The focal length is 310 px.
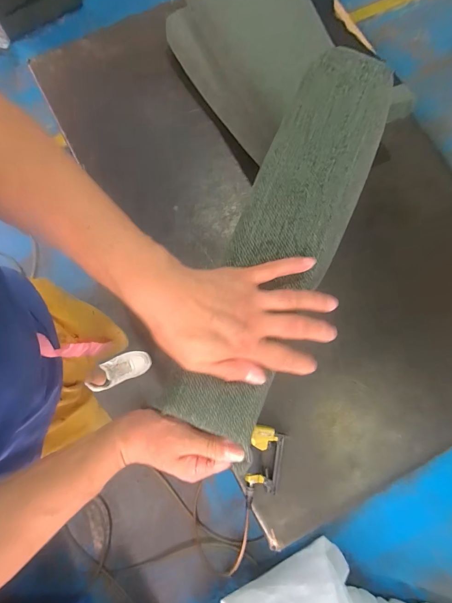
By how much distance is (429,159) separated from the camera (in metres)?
1.20

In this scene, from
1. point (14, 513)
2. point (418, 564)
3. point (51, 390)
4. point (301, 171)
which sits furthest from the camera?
point (418, 564)

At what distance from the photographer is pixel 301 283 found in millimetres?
318

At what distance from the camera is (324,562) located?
1004mm

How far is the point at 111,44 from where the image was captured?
4.179 feet

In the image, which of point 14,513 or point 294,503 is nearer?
point 14,513

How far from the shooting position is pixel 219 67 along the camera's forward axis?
45.11 inches

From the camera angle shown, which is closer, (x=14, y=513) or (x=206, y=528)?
(x=14, y=513)

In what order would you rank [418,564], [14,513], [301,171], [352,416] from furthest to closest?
[418,564] → [352,416] → [301,171] → [14,513]

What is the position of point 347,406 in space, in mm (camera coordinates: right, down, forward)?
(389, 345, 1013)

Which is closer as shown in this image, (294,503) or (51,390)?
(51,390)

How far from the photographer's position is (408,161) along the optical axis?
49.18 inches

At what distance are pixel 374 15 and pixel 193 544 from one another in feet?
8.82

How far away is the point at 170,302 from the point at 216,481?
1.28 metres

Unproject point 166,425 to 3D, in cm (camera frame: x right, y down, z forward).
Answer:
(-5.9, 12.2, 29.3)

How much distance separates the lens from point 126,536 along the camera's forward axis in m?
1.08

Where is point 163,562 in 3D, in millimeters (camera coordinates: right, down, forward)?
(-232, 974, 1068)

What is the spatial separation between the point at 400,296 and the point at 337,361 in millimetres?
318

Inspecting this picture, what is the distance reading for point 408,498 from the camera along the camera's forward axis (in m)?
1.18

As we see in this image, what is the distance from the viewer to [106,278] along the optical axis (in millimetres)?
251

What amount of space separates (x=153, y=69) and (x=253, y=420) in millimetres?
1469

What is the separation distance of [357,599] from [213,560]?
19.36 inches

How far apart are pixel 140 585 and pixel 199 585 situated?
21.8 centimetres
